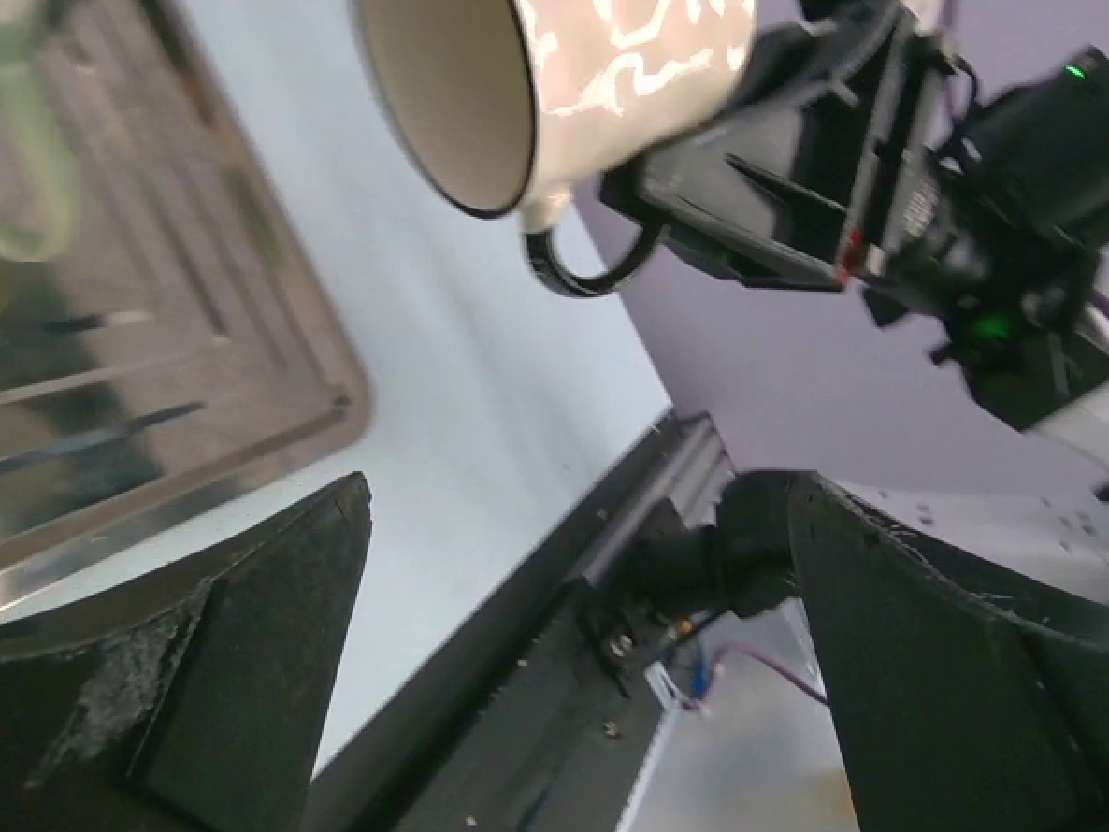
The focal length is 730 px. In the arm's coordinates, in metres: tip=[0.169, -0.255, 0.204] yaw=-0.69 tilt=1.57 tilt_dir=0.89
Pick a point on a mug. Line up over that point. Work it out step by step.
Mug: at (530, 68)
Spot straight below the gripper: (98, 681)
Gap right in the image ≈ -0.046 m, ignoring height (the point only appears right of the landing spot because of the viewpoint)
Gap up in the image ≈ 0.080 m
Image right, in the arm's axes = (cos(yaw), sin(yaw)) = (cos(-0.69), sin(-0.69)) = (0.771, -0.637)
Image up, in the arm's axes = (-sin(yaw), cos(yaw)) = (0.637, 0.771)
Move = gap right * image right + gap up * image up = -0.046 * (0.771, -0.637) + 0.080 * (0.637, 0.771) = (0.015, 0.091) m
Target = tip + move = (0.169, -0.255) + (0.015, 0.091) = (0.184, -0.164) m
Distance to move = sqrt(0.015^2 + 0.091^2) = 0.092 m
Lined up already (within 0.02 m)? 0.092 >= 0.02, so no
